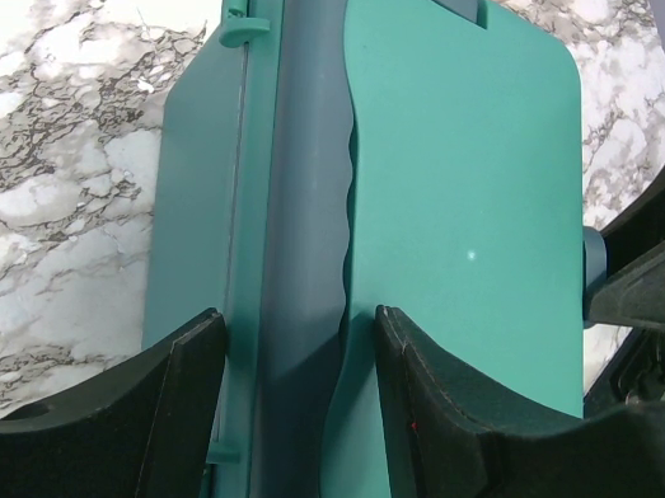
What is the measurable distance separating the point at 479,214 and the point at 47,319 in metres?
0.20

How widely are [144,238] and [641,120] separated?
1.910 feet

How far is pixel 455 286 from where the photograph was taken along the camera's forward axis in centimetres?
16.9

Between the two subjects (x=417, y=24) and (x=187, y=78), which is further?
(x=187, y=78)

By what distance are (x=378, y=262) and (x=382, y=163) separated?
31 millimetres

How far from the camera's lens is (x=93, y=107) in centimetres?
25.3

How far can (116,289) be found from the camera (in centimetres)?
25.2

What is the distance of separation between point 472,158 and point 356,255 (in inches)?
2.50

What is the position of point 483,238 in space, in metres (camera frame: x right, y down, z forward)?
(0.054, -0.004, 0.179)

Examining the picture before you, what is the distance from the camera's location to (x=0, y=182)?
0.23 metres

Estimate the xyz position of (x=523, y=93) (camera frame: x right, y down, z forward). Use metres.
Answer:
(0.075, -0.061, 0.198)

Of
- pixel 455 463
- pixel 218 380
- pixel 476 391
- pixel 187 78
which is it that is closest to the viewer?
pixel 455 463

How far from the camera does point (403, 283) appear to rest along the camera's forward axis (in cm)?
15.6

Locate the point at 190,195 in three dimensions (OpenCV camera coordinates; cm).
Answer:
(-5.7, -2.2, 20.0)

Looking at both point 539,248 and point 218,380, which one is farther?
point 539,248

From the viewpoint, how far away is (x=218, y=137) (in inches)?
6.89

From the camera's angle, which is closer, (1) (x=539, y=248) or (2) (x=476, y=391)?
(2) (x=476, y=391)

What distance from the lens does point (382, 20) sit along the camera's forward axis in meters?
0.16

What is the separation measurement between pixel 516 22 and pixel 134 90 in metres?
0.19

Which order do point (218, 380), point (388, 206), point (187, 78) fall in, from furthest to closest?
1. point (187, 78)
2. point (388, 206)
3. point (218, 380)

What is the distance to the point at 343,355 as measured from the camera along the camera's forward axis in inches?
5.56

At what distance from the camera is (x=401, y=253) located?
0.16 m

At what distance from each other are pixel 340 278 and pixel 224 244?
0.129 feet
